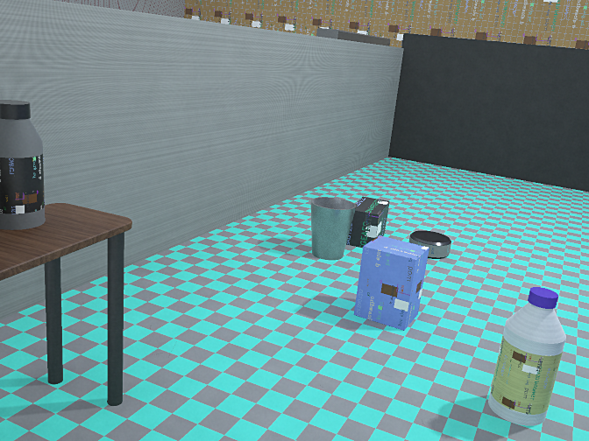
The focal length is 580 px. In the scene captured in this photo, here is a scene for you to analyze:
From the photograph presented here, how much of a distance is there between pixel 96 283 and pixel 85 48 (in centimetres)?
35.2

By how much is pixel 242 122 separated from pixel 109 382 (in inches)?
28.58

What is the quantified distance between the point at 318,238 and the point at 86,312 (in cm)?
44.8

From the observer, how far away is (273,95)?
132.7cm

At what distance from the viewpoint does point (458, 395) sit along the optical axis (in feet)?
2.31

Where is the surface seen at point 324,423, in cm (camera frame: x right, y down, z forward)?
(3.3, 21.9, 62.9)

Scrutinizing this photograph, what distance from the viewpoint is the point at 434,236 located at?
1.20 m

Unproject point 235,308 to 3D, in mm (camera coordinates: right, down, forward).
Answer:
(-88, 132, 874)

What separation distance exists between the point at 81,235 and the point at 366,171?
4.950 ft

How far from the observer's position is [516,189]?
6.264 feet

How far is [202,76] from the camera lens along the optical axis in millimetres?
1071

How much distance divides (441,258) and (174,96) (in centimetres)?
60.4

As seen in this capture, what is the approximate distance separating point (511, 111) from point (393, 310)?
1.43 metres

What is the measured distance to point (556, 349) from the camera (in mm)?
632

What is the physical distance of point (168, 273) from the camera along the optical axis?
0.98m

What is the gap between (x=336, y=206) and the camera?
114.8 cm

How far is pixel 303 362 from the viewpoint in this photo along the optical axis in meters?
0.74

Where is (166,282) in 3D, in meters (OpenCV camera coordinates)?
(-0.206, 0.099, 0.942)
